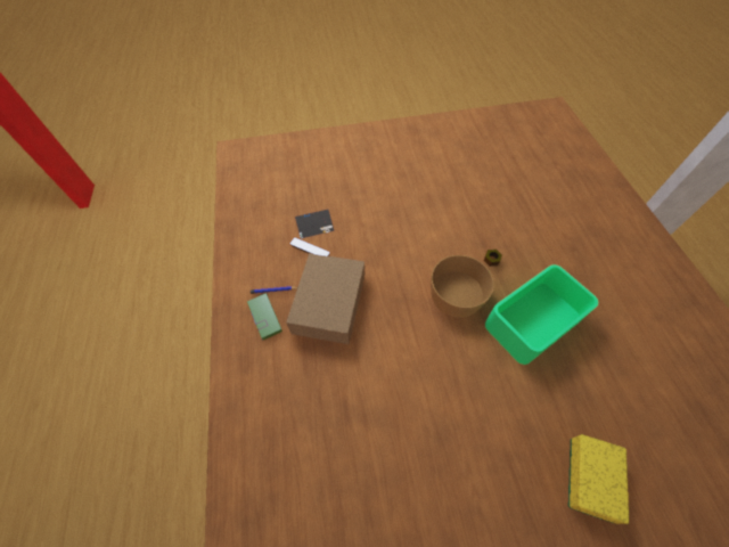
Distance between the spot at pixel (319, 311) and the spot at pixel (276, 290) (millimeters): 130mm
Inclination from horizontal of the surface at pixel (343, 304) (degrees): 0°
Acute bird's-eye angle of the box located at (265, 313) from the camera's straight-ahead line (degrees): 26°
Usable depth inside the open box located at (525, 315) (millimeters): 61mm
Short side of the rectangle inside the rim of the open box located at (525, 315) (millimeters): 96mm
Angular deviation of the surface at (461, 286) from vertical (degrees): 90°
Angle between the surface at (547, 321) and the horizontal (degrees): 0°
